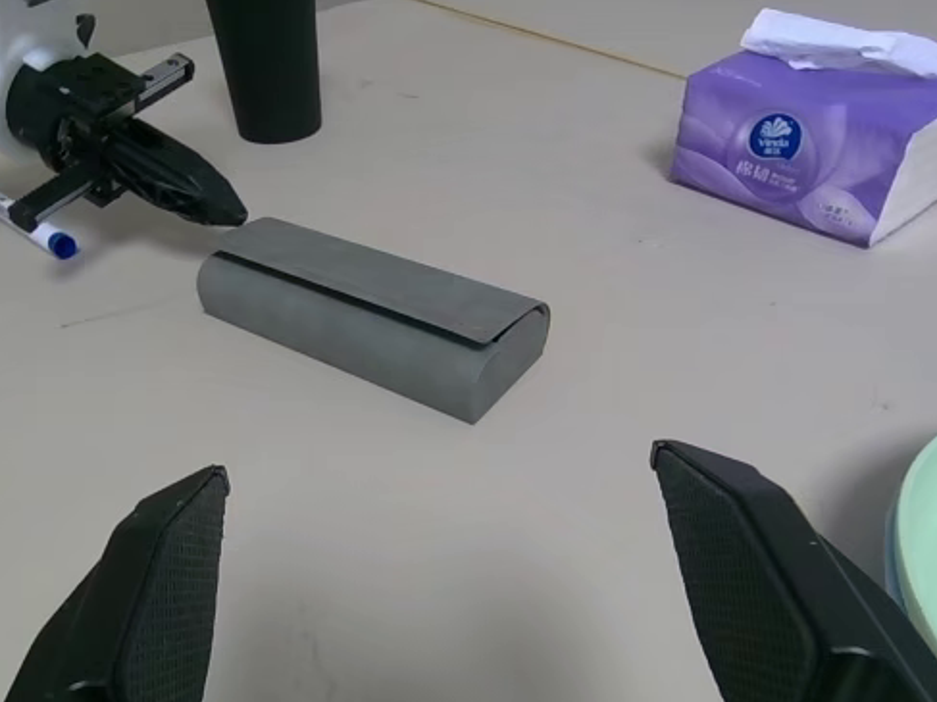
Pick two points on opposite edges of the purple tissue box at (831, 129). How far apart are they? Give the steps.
Real size ≈ 9.9 cm
Edges: (799, 226), (864, 31)
Size in pixels = sqrt((864 - 799)^2 + (226 - 31)^2) = 206 px
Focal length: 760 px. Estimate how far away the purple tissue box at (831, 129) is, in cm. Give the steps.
Depth = focal length * real size / size in pixels = 760 * 9.9 / 206 = 36.5 cm
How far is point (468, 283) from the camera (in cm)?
32.1
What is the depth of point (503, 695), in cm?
21.1
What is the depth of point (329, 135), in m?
0.536
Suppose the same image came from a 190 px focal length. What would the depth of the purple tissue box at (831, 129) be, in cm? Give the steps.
Depth = focal length * real size / size in pixels = 190 * 9.9 / 206 = 9.1 cm
